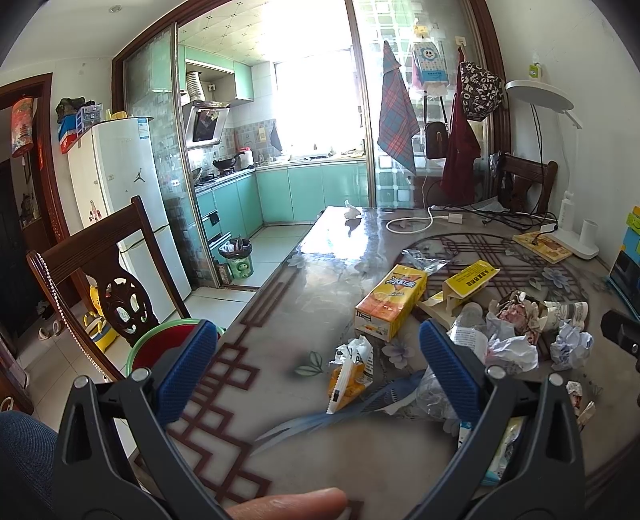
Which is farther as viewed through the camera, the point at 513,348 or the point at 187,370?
the point at 513,348

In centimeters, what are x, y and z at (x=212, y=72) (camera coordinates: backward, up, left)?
(-213.9, 210.7, 125.4)

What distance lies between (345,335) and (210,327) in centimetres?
24.4

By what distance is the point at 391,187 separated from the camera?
4.114 feet

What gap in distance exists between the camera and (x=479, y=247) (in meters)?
0.488

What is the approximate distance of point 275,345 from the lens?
1.022 feet

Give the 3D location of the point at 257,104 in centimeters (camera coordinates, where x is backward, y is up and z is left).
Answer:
(-293.9, 205.2, 86.1)

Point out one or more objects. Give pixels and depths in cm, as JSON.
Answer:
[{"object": "orange snack wrapper", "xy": [352, 374], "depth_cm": 22.1}, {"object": "small bin", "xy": [236, 260], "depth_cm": 190.8}, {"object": "red-and-green basin", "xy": [159, 343], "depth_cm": 45.3}]

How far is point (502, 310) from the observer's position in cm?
24.6

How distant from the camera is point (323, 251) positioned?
557 mm

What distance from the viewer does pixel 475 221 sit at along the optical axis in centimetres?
62.9

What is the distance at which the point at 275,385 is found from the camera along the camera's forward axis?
25.0 cm

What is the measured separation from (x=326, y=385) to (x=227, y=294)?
1706 mm

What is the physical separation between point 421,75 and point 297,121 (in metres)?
2.394

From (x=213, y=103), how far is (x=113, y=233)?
239.2cm

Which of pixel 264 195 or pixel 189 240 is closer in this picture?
pixel 189 240

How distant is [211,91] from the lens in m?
2.481

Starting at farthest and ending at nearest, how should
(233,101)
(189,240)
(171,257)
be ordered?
(233,101)
(189,240)
(171,257)
